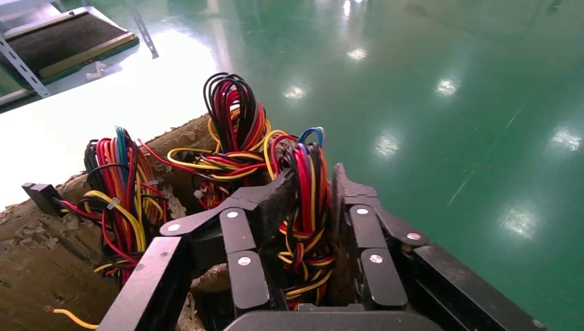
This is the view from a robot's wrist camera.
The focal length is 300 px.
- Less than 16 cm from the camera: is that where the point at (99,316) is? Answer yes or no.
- no
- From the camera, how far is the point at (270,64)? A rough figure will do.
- ~208 cm
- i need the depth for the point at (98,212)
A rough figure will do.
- ~18 cm
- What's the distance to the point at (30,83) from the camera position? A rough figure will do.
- ~109 cm
